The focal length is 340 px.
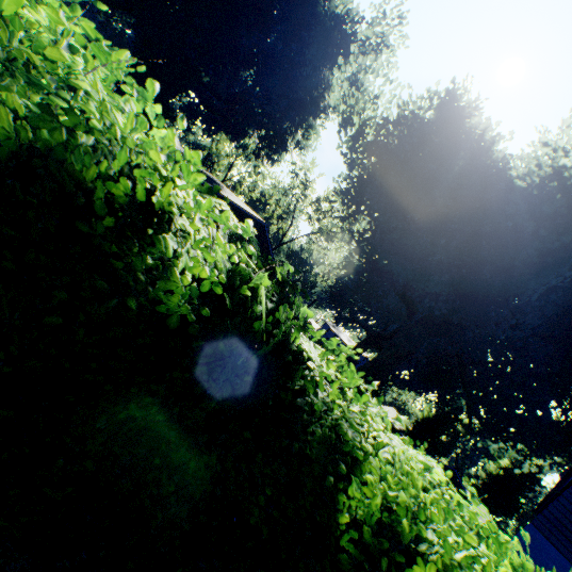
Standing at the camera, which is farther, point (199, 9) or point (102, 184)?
point (199, 9)

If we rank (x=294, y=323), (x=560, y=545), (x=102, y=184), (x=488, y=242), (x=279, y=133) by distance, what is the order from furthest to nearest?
1. (x=279, y=133)
2. (x=488, y=242)
3. (x=560, y=545)
4. (x=294, y=323)
5. (x=102, y=184)

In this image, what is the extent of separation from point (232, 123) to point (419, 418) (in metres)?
53.6

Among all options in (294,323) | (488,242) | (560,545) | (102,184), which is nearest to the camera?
(102,184)

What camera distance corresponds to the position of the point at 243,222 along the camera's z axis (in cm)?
2910

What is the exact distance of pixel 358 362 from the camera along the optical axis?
73292mm

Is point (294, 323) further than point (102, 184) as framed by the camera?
Yes

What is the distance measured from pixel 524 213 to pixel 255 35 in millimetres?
23937

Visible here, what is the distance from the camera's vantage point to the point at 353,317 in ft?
196

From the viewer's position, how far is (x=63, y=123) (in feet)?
3.96

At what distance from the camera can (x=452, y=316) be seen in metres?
19.2

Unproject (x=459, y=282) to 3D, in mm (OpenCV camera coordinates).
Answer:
(9932, -111, 19420)

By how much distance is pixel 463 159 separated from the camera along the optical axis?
16.8 meters

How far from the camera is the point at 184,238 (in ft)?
5.05

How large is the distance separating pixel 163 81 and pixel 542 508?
43655mm

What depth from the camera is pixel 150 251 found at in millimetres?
1487

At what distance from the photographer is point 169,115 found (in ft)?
105

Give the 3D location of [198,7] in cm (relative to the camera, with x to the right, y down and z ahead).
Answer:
(-686, -2180, 2820)

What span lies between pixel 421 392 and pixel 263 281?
205 ft

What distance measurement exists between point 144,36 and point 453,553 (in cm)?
3784

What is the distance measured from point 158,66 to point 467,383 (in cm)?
3637

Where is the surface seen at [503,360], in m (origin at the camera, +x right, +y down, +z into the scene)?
(13.73, 4.78, 21.17)

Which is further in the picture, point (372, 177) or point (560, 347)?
point (372, 177)
